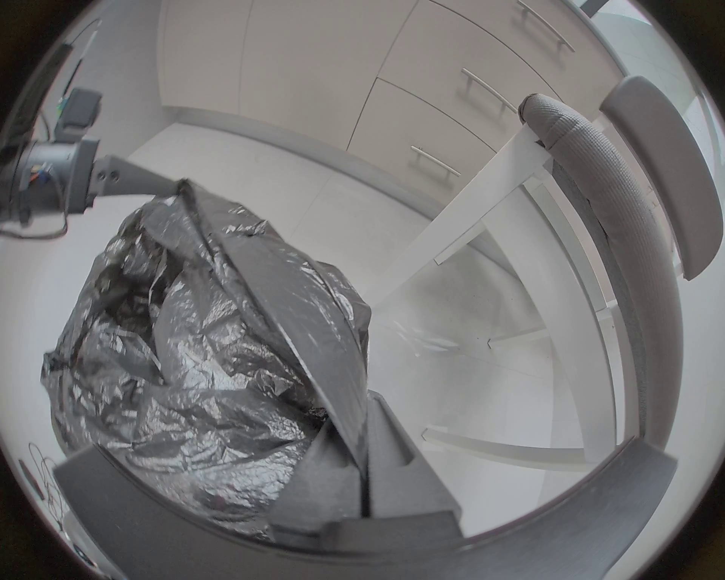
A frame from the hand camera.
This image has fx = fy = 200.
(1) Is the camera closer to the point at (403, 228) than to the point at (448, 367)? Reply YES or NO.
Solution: NO.
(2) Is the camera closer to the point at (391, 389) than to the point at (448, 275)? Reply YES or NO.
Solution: YES.
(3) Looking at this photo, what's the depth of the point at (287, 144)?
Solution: About 0.551 metres.
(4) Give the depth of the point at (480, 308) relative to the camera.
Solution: About 0.619 metres.
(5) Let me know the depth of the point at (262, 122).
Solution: About 0.471 metres.
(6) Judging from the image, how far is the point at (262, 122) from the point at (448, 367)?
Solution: About 0.945 metres.
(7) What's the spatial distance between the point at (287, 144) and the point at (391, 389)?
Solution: About 0.807 metres.
